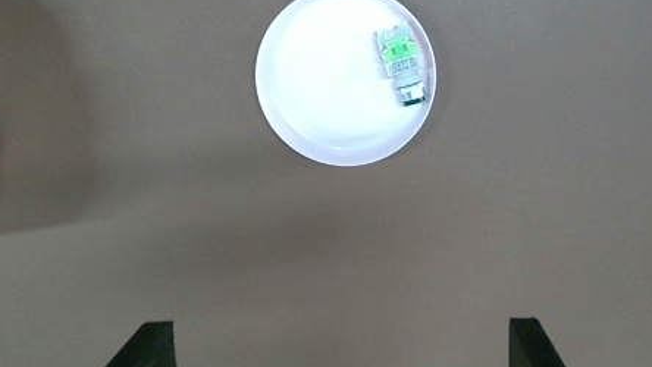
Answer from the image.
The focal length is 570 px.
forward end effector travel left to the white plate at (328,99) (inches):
17
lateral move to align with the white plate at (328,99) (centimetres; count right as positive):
-4
